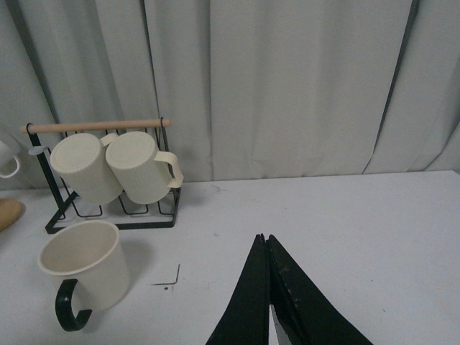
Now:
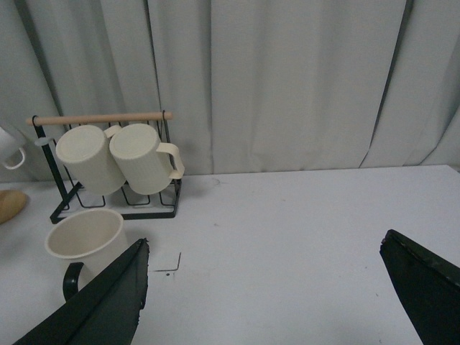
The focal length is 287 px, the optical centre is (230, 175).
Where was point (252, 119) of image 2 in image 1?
[253, 125]
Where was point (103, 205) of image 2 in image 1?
[100, 214]
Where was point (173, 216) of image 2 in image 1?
[172, 226]
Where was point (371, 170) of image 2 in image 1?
[375, 176]
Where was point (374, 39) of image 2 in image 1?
[378, 43]
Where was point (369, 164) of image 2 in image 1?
[373, 170]
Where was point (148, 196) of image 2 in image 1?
[146, 205]
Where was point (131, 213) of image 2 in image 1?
[129, 223]
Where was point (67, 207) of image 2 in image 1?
[63, 216]
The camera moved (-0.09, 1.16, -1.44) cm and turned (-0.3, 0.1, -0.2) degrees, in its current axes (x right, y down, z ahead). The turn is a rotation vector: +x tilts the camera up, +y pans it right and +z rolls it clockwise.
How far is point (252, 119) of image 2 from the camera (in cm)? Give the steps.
Match in image 1: (253, 125)
Lens distortion: small
Without the rotation = (253, 125) rotated by (0.3, -0.1, 0.2) degrees = (253, 124)
Parallax in y = 124 - 119 = 5 px, too small to triangulate
Depth by eye ≈ 55.8 cm
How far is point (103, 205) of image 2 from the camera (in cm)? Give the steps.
Match in image 1: (100, 214)
Lens distortion: small
Without the rotation = (100, 214) rotated by (0.3, -0.1, 0.2) degrees = (99, 212)
Parallax in y = 212 - 205 = 7 px, too small to triangulate
Depth by eye ≈ 54.6 cm
